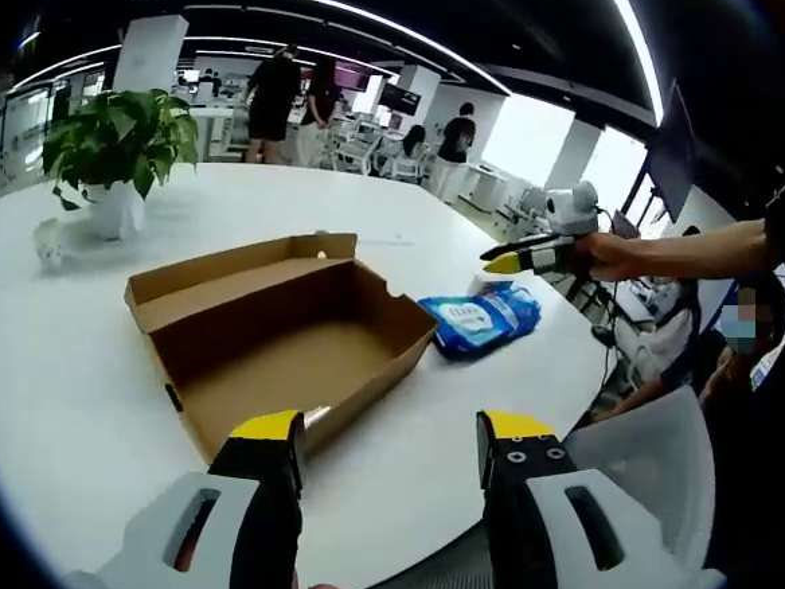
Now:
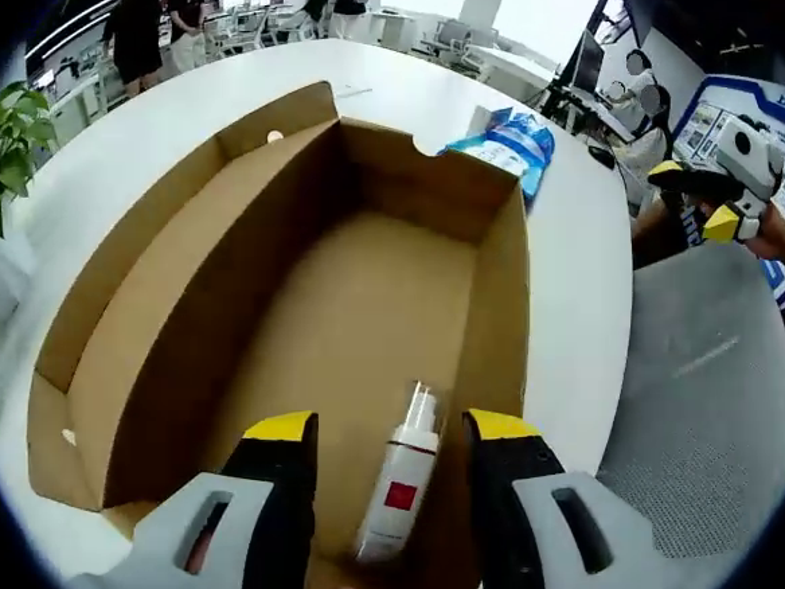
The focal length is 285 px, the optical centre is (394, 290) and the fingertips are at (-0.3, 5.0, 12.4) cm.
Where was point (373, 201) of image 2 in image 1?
[365, 316]
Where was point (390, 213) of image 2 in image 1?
[367, 326]
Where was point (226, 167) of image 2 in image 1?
[288, 259]
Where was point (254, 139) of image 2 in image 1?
[310, 251]
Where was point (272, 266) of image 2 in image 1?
[288, 320]
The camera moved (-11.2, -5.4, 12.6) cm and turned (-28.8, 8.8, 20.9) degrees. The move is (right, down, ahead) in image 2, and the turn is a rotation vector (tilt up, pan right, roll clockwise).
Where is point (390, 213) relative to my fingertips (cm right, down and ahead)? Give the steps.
Same point in image 1: (367, 326)
Lens distortion: small
Corrected for the turn = (367, 326) rotated by (28.8, -8.8, -20.9) degrees = (307, 196)
Shift in x = 307 - 390 = -83 px
Pixels from centre = 307 - 394 = -87 px
Depth = (focal length · move right - pixels from centre · move ahead) / shift = (285 · (-11.2) - (-87) · 12.6) / (-83) = (-3192 - (-1096.2)) / (-83) = -2095.8 / (-83) = 25.3 cm
Right of the camera ≈ -0.3 cm
Down from the camera ≈ -7.0 cm
From the fingertips = (right, down, depth) - fingertips = (-0.3, -7.0, 25.3) - (-0.3, 5.0, 12.4) = (0.0, -12.0, 12.9) cm
Between the fingers? no
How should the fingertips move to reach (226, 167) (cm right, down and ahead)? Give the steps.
Same point in image 1: (288, 259)
Lens distortion: too large to triangulate
Depth ≈ 23.3 cm
Right of the camera ≈ -17.0 cm
Down from the camera ≈ -12.5 cm
From the fingertips = (right, down, depth) - fingertips = (-17.0, -12.5, 23.3) - (-0.3, 5.0, 12.4) = (-16.7, -17.5, 10.9) cm
Between the fingers? no
